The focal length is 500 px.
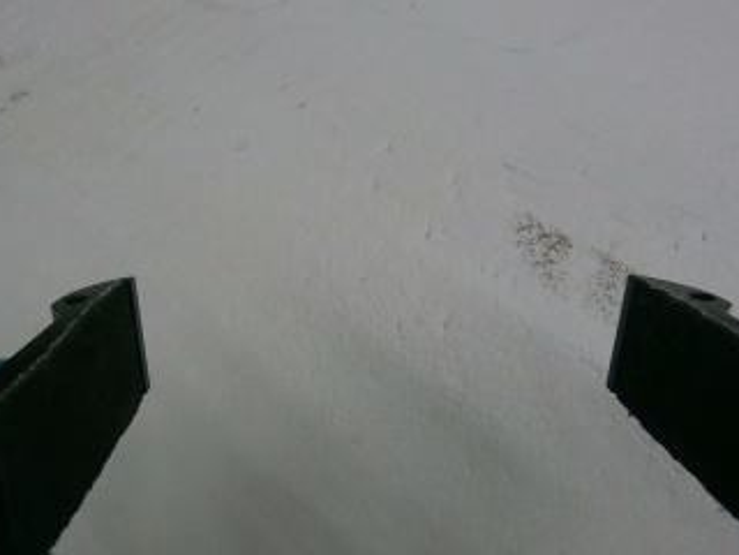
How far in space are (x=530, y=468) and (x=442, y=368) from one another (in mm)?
33

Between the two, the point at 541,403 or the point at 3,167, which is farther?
the point at 3,167

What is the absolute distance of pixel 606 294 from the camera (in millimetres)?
158

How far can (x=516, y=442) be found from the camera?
0.133m

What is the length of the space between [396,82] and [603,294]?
118 millimetres

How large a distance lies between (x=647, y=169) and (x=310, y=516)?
161 mm

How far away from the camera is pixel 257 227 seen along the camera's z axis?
0.554 feet

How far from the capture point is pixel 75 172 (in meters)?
0.182

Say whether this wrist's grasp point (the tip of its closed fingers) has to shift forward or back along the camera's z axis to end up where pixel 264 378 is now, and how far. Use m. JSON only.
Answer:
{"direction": "forward", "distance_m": 0.027}

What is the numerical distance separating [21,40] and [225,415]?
0.735 feet

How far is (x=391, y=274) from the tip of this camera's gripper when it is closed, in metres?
0.049

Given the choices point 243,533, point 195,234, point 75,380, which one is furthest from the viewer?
point 195,234

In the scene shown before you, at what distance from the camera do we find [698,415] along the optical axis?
8.2 cm

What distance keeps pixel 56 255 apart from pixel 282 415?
0.098 meters

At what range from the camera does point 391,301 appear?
15.4cm

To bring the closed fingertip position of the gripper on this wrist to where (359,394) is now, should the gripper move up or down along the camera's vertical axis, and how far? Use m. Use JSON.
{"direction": "down", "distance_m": 0.026}

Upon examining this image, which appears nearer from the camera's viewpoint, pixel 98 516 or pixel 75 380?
pixel 75 380

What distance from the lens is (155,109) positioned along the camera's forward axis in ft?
0.663

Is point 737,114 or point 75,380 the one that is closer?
point 75,380

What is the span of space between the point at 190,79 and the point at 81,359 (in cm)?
17.7

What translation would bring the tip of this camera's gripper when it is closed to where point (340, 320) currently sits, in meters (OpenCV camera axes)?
(-0.007, 0.006, 0.038)

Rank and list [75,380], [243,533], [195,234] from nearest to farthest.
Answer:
[75,380] → [243,533] → [195,234]

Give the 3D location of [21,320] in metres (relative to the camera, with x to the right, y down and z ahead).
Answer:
(-0.109, 0.013, 0.147)

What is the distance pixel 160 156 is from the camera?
0.187m

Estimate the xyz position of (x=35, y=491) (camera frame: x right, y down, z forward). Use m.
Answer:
(-0.042, 0.027, 0.059)

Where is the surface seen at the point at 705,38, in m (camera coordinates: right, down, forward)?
(0.144, -0.103, 0.229)

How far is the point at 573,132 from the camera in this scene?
19.6 centimetres
